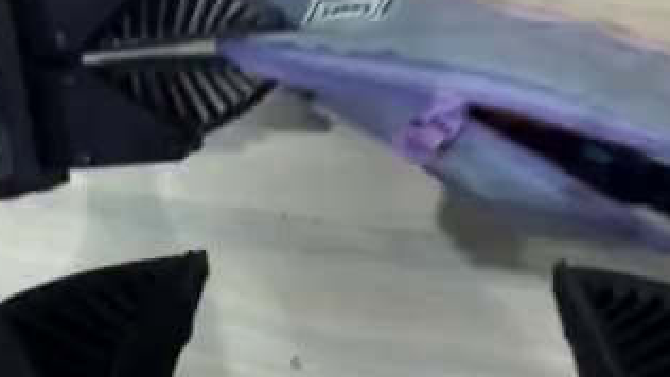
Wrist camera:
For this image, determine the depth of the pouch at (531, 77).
Roughly 10 inches.

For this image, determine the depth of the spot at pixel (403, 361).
Roughly 16 inches.

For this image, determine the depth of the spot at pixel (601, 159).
Roughly 11 inches.

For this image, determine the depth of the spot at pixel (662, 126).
Roughly 10 inches.

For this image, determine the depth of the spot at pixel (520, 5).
Roughly 14 inches.

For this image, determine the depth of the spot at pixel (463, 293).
Roughly 15 inches.

